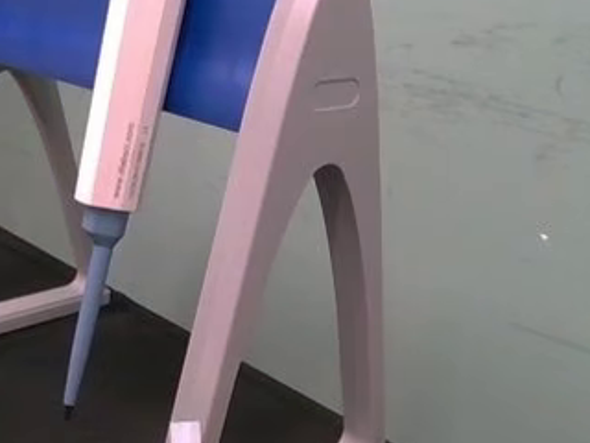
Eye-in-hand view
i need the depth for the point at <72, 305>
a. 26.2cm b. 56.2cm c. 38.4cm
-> b
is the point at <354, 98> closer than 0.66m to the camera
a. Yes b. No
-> a
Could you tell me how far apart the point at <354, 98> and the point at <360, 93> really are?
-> 0.3cm.
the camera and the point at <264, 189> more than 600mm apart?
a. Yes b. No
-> b
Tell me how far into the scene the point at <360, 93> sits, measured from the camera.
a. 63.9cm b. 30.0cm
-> b
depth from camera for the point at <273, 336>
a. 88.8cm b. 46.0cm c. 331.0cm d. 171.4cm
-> a
